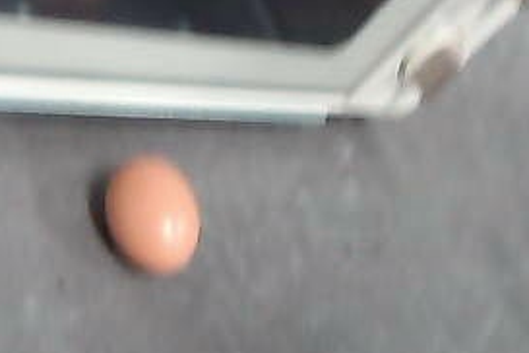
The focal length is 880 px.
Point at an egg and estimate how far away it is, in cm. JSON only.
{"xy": [150, 196], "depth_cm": 41.0}
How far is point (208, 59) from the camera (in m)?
0.447
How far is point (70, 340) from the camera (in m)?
0.389
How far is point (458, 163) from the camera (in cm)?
62.2
